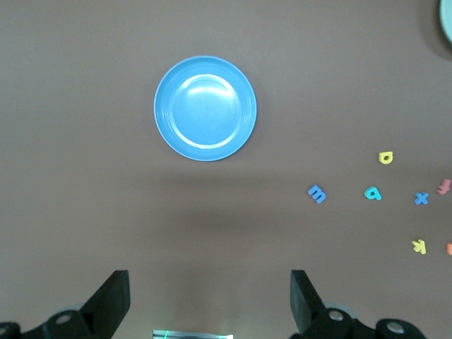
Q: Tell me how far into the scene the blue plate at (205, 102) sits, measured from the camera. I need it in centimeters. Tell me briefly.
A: 53.7 cm.
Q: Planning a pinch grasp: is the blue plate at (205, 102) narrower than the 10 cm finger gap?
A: No.
